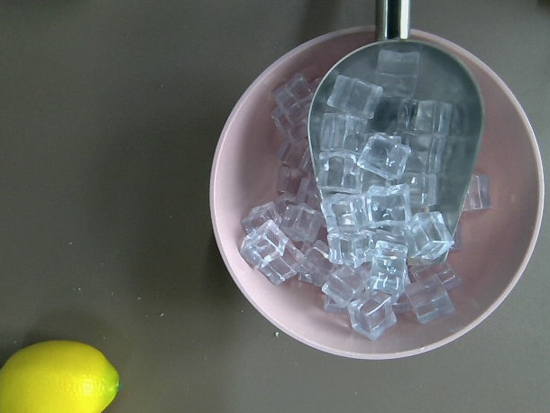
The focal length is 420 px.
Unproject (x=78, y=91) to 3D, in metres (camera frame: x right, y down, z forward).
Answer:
(-0.164, -0.096, 0.348)

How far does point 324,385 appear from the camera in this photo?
1.182 feet

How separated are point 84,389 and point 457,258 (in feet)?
0.954

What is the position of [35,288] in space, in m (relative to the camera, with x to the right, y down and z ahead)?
(-0.206, 0.070, 0.358)

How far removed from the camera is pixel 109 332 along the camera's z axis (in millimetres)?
360

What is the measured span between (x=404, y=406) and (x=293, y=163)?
0.231m

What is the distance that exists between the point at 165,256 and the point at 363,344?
0.179 metres

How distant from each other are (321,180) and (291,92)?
64mm

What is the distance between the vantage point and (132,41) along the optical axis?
34.5 cm

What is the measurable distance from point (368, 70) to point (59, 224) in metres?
0.280

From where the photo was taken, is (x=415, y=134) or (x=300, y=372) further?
(x=300, y=372)

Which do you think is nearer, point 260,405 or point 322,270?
point 322,270

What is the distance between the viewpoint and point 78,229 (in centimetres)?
35.5

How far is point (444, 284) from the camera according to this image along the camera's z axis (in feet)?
0.938

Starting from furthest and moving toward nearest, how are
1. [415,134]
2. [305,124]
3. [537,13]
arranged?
1. [537,13]
2. [305,124]
3. [415,134]

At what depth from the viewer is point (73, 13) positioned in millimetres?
344

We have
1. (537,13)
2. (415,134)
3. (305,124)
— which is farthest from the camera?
(537,13)

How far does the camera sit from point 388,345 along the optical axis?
0.883ft

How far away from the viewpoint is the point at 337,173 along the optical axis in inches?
10.37

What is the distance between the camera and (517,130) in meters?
0.258

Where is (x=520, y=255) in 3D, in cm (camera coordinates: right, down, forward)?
(15.3, 3.1, 26.0)

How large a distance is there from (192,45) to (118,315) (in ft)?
0.778

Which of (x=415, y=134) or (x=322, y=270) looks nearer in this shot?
(x=415, y=134)
